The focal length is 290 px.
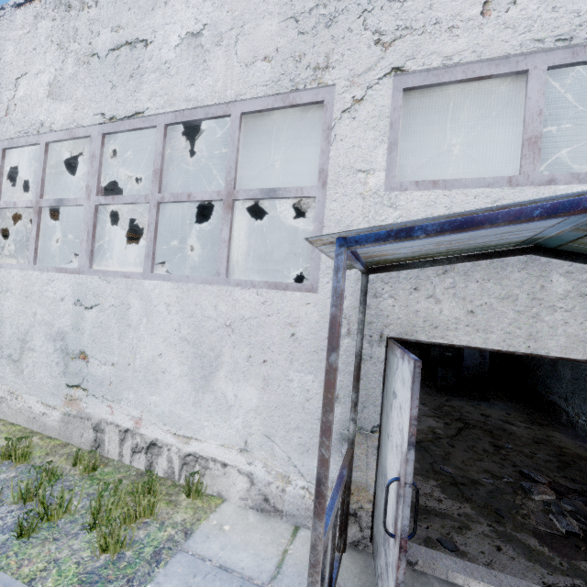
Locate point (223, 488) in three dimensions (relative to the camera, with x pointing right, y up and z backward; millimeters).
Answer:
(-895, -2485, -3742)

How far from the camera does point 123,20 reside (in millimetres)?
4730

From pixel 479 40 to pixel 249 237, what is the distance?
20.2 meters

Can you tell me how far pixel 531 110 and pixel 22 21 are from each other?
28.7 feet

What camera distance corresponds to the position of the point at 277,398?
355 centimetres

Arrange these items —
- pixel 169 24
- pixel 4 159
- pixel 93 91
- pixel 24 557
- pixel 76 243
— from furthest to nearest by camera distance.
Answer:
pixel 76 243, pixel 4 159, pixel 93 91, pixel 169 24, pixel 24 557

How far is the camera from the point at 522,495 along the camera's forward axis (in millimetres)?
4188

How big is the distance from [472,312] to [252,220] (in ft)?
51.6

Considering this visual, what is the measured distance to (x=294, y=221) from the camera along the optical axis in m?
16.8

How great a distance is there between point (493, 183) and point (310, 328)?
241 cm

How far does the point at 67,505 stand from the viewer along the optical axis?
322 cm

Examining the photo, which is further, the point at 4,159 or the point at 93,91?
the point at 4,159

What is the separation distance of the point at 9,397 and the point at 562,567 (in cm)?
823

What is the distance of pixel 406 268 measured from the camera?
3.01 m

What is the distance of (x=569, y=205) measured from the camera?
1438 millimetres

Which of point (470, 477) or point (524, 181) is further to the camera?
point (470, 477)

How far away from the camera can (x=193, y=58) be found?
4.22 meters

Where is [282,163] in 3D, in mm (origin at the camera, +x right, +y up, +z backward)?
(-347, 4270, -9656)

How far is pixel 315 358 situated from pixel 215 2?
16.7 feet

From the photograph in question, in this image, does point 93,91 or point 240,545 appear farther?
point 93,91

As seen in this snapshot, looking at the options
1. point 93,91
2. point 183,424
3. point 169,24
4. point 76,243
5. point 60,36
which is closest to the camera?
point 183,424

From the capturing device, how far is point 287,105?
3.72 metres

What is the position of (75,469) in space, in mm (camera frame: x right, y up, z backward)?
(-3021, -2436, -4070)
